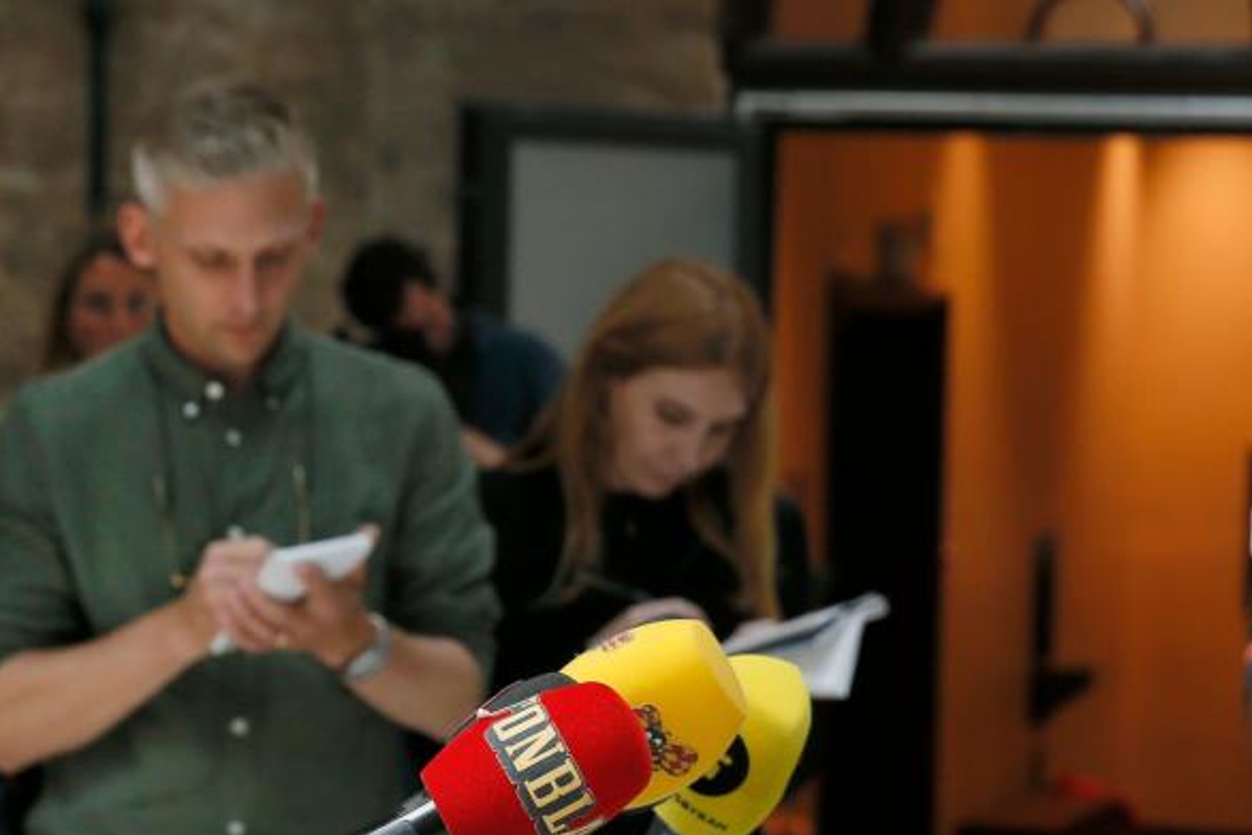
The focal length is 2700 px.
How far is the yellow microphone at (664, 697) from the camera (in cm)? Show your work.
Edge pixels: (629, 629), (699, 779)
True span across the view ≈ 10.5 cm
Span in the image = sqrt((699 - 629)^2 + (779 - 629)^2) = 166 px
Depth = focal length * true span / span in the image = 2700 * 10.5 / 166 = 170.8 cm
